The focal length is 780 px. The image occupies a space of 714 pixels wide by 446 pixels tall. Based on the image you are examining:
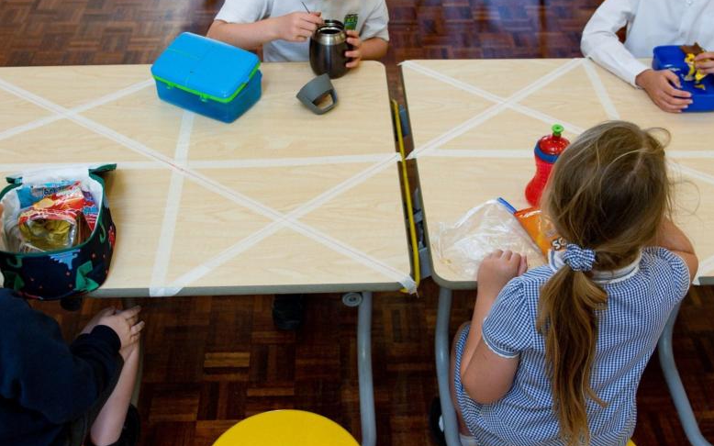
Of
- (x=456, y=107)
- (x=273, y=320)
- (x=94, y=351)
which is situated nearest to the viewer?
(x=94, y=351)

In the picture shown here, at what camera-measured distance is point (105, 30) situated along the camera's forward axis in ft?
10.6

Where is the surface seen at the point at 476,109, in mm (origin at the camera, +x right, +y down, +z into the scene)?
(275, -261, 1790)

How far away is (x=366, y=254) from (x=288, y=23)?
26.9 inches

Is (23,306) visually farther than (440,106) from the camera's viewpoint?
No

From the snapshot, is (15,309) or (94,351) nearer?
(15,309)

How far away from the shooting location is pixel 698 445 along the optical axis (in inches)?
69.6

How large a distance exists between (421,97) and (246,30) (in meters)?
0.47

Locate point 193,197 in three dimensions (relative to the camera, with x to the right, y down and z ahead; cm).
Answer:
(-32, -5, 154)

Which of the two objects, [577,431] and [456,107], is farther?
[456,107]

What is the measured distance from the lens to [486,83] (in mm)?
1873

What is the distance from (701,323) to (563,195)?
51.7 inches

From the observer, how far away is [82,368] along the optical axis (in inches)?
53.9

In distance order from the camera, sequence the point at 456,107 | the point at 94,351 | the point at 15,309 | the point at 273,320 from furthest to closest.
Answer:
the point at 273,320
the point at 456,107
the point at 94,351
the point at 15,309

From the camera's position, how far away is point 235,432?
55.2 inches

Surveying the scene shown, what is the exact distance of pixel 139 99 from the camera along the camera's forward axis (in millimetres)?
1793

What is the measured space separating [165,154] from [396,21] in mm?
1960

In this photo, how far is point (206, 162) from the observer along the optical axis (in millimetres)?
1624

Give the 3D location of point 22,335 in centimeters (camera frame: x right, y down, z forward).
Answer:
(-53, 18, 124)

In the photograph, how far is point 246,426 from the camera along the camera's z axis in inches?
55.6

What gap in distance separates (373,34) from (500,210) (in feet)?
2.72

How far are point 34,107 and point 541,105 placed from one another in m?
1.16

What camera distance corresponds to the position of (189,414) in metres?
1.97
